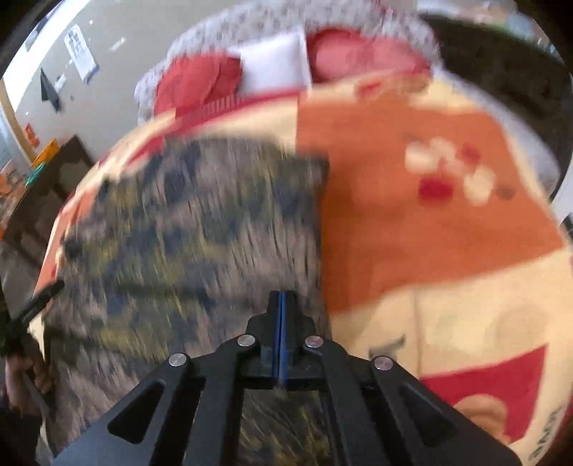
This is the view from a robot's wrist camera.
Would the point at (309, 110) be more than 40 centimetres from the camera in this shot? (Y/N)
Answer: N
Quick one: depth of the point at (196, 276)? No need to be exact. Say it as you would aloud.
Answer: Fifteen centimetres
what's the real distance the point at (235, 201) to the point at (104, 222)
No need to be exact. Say it as you would aloud.
Answer: Twenty-two centimetres
Where along the depth axis is the point at (104, 222), counting from the camera? No need to be exact. Say it as you would aloud.
Answer: Twenty-three centimetres
distance from camera to the point at (399, 180)? No need to be exact. Say it as you would aloud.
Answer: Seventeen centimetres
From the camera's point of view, is the point at (183, 360) more than 4 centimetres away? (Y/N)
Answer: Y
From the camera's point of view, which is nearer: the point at (235, 201) or the point at (401, 341)?
Answer: The point at (401, 341)
